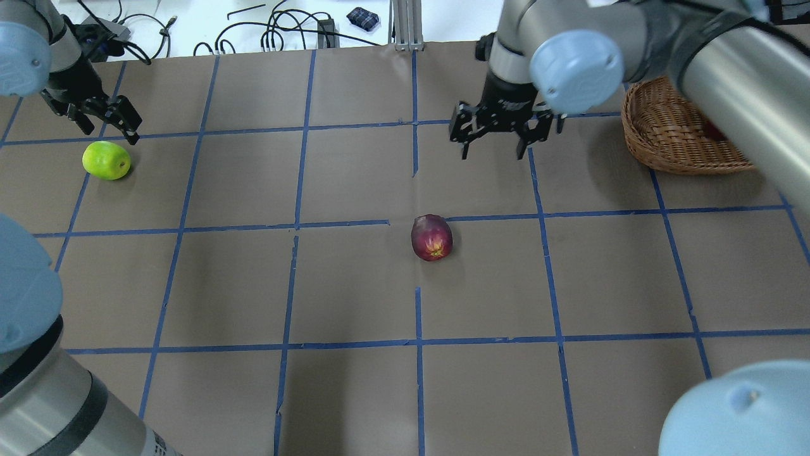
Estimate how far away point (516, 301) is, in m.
0.80
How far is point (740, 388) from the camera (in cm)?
19.7
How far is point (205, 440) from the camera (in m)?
0.74
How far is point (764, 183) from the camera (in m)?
0.88
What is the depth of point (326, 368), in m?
0.78
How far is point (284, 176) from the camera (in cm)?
94.5
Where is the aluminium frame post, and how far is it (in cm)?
(405, 25), 99.9 cm
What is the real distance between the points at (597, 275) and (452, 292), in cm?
27.1
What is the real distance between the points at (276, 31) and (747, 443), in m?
1.26
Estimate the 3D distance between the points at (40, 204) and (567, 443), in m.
1.14
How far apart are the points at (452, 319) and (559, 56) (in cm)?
51.0
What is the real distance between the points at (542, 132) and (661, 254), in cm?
37.4
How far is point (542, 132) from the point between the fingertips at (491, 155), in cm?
9.3
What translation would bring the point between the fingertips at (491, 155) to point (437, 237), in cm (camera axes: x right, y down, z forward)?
-8.5, 13.6, 6.0
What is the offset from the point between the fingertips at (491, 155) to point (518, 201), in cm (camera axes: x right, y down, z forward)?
8.5, 6.7, 16.1
